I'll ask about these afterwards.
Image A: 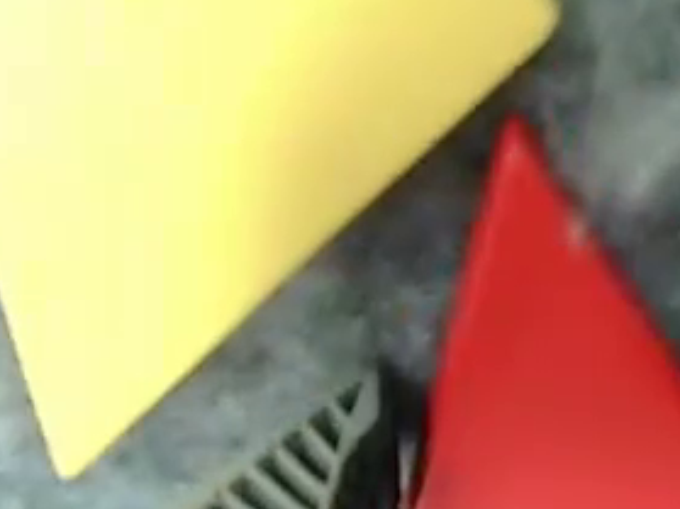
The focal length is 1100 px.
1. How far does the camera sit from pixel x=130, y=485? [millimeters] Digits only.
125
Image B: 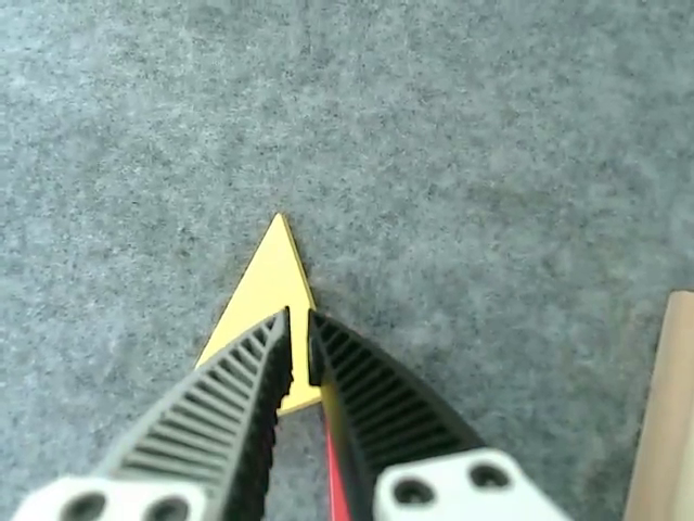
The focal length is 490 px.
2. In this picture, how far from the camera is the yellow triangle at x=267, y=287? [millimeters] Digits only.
177
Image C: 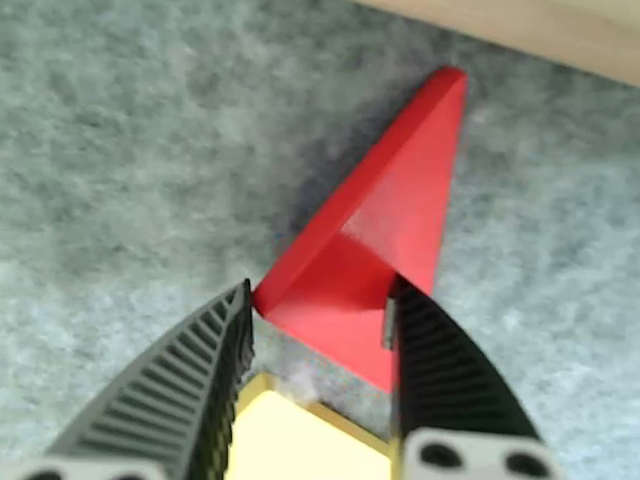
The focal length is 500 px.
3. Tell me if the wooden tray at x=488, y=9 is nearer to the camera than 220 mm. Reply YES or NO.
YES.
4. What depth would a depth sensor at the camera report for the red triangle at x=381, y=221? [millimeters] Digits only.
115
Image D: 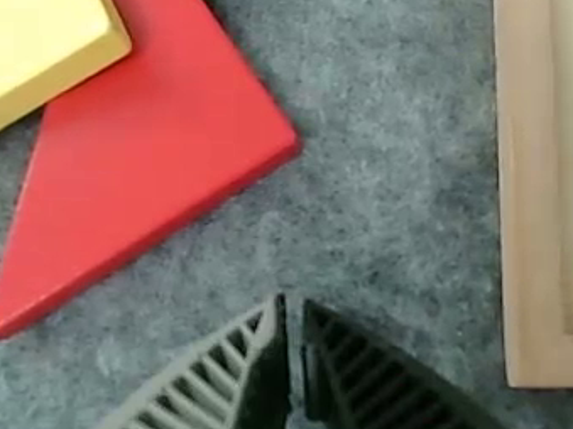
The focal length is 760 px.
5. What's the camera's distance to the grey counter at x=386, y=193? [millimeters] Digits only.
154
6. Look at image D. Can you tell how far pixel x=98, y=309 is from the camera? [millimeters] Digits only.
151
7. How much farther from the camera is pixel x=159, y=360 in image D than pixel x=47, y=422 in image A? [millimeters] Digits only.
36
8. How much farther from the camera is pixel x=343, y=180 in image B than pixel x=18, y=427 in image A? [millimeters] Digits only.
70
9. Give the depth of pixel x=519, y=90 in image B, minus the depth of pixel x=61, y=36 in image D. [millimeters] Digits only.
58
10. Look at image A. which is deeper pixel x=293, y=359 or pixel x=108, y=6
pixel x=293, y=359
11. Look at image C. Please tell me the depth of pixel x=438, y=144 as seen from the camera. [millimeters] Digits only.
114
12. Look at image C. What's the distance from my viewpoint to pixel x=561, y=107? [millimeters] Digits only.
123
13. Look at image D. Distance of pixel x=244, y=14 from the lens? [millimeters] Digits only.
163
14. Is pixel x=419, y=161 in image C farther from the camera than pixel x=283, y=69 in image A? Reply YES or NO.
YES.
